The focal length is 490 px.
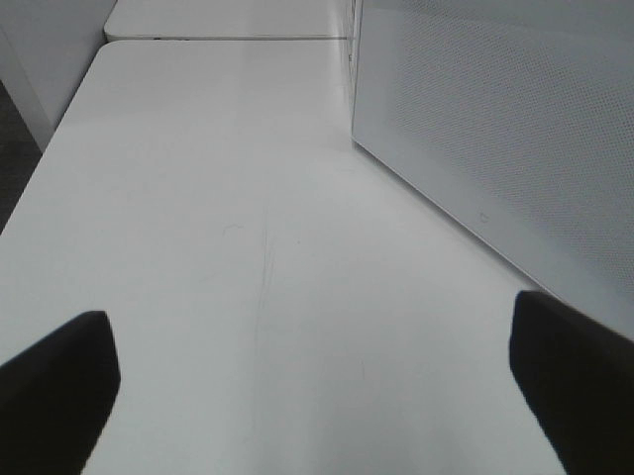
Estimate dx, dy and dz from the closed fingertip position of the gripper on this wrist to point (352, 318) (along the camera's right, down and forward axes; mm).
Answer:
(31, 54, 287)

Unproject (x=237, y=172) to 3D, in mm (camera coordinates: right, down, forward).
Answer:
(-84, -46, 523)

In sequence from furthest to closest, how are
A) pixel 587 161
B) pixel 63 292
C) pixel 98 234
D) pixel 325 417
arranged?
pixel 98 234, pixel 63 292, pixel 325 417, pixel 587 161

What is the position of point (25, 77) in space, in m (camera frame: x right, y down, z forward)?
(-0.302, -0.144, 0.514)

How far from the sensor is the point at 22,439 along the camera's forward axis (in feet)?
0.278

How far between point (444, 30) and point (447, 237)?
18.7 centimetres

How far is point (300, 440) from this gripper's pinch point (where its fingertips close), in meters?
0.256

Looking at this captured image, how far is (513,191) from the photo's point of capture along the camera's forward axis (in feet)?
1.286

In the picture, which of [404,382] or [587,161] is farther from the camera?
[404,382]

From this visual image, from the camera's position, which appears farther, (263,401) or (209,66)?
(209,66)

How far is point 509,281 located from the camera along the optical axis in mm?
431

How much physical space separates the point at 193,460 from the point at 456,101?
0.331 meters

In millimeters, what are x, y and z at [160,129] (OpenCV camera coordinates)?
(-179, -101, 571)

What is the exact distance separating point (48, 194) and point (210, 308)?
0.227m

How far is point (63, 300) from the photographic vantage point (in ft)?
1.377

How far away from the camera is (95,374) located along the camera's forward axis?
11.0 centimetres

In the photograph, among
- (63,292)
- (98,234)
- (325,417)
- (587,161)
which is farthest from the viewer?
(98,234)

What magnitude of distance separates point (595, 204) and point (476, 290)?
0.409ft

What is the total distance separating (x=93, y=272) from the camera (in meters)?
0.438

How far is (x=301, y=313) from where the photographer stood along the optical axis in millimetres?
411

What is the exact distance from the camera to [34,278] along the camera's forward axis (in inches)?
17.10

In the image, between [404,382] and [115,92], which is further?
[115,92]

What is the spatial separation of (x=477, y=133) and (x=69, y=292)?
1.207ft

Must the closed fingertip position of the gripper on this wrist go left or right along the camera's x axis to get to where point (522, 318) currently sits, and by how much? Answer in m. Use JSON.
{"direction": "right", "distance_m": 0.049}

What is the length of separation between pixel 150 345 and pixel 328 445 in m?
0.160

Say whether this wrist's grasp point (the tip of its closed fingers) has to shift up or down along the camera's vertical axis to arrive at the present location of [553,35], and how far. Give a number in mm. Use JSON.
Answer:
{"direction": "up", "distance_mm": 144}

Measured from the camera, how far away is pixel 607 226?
0.337 metres
